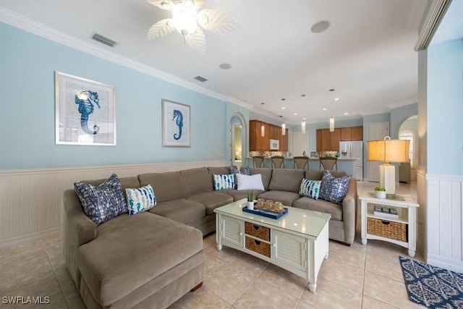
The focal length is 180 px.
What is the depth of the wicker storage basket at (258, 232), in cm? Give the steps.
Endpoints: (244, 228), (270, 235)
Actual size ≈ 28.1 cm
Size in pixels = √((270 - 244)² + (235 - 228)²) = 27 px
Distance from the camera = focal length · actual size / size in pixels = 180 · 28.1 / 27 = 187.3 cm
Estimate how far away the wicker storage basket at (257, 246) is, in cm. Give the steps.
Endpoints: (245, 241), (270, 251)
Actual size ≈ 28.9 cm
Size in pixels = √((270 - 245)² + (251 - 241)²) = 27 px
Distance from the camera = focal length · actual size / size in pixels = 180 · 28.9 / 27 = 192.7 cm
